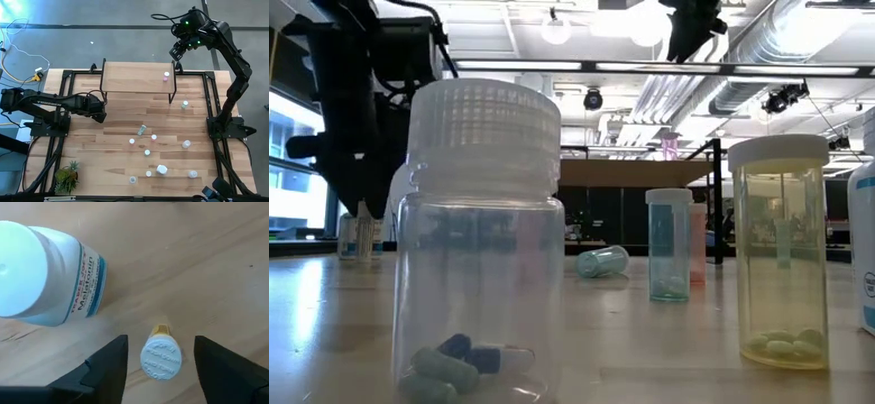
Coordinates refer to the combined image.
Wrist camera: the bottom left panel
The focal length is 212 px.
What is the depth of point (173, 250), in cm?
16.2
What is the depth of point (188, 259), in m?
0.161
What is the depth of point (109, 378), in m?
0.069
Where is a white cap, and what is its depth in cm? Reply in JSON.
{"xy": [160, 357], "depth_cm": 10.5}
